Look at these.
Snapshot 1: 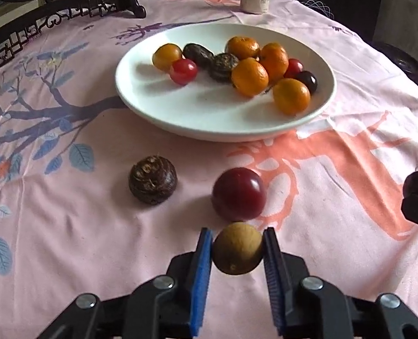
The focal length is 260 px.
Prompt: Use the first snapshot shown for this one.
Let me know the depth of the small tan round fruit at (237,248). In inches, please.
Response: 4.1 inches

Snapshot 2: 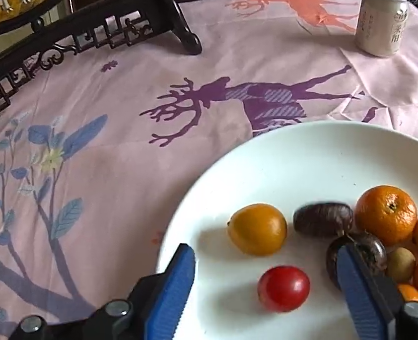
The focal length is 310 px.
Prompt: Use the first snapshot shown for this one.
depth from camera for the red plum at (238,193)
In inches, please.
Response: 6.8 inches

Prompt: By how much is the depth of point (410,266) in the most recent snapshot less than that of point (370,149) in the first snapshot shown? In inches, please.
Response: 2.9 inches

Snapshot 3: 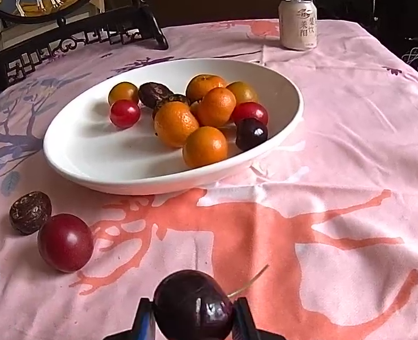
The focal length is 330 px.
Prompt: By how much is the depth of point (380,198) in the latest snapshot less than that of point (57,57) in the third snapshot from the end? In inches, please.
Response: 5.9 inches

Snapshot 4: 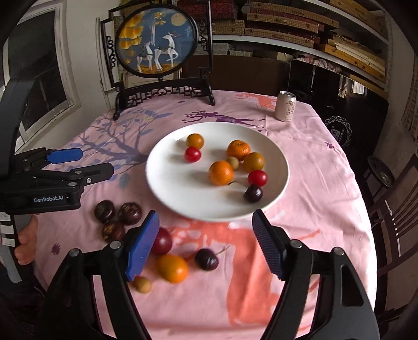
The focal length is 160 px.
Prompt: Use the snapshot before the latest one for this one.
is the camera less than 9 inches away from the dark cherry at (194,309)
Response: yes

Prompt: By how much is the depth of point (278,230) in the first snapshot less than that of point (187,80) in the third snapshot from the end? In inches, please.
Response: 6.6 inches

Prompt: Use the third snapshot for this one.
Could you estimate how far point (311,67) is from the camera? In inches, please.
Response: 16.8 inches

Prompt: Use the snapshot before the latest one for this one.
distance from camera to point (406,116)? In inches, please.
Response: 12.2 inches

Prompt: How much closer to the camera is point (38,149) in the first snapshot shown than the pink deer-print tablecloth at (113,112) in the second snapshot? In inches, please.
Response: 3.7 inches

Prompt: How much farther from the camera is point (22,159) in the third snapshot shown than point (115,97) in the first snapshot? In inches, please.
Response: 2.3 inches

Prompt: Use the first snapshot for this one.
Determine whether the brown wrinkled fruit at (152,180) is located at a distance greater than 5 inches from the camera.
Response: yes

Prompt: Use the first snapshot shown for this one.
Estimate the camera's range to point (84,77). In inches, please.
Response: 12.7 inches

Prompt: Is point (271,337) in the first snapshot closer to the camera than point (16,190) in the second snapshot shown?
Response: yes

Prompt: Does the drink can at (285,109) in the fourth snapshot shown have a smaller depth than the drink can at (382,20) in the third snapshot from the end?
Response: no

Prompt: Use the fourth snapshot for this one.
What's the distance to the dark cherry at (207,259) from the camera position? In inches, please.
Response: 6.6 inches

